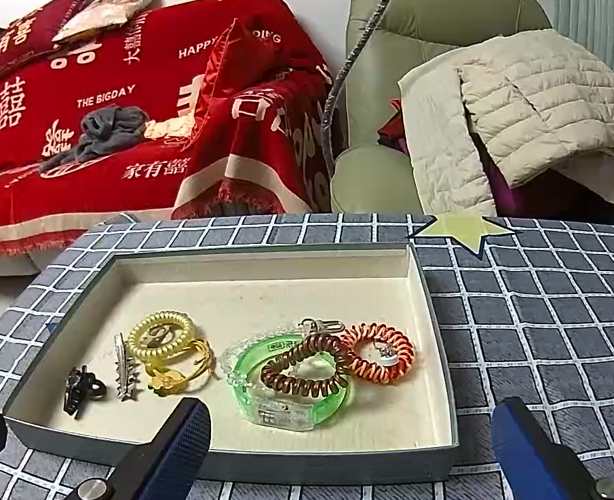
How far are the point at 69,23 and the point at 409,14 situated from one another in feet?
4.697

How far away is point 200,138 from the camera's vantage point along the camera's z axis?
95.7 centimetres

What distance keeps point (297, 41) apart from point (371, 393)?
1.519m

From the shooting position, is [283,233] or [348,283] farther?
[283,233]

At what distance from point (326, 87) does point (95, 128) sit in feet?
2.831

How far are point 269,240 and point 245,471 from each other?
28.6cm

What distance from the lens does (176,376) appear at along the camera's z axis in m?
0.273

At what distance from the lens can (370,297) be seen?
13.82 inches

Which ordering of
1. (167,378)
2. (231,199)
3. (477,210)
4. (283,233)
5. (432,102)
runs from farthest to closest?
1. (231,199)
2. (432,102)
3. (477,210)
4. (283,233)
5. (167,378)

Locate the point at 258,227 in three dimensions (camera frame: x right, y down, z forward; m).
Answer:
(-0.057, -0.027, 0.482)

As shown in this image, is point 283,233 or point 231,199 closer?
point 283,233

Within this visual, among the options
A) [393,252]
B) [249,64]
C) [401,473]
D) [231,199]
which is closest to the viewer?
[401,473]

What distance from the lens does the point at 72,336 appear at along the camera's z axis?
310 mm

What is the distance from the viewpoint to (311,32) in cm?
158.3

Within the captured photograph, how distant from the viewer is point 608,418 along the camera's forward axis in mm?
207

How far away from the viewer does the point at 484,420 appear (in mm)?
226

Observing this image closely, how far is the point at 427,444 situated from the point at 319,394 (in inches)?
2.97

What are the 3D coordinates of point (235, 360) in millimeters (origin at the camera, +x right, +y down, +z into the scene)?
(-53, 78, 290)

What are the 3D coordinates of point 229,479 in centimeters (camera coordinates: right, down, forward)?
(-4.6, 12.6, 20.6)

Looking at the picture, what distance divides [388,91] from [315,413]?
1084mm

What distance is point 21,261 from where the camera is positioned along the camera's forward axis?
128.8 centimetres

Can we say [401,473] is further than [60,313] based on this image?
No

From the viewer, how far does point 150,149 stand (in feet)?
4.012
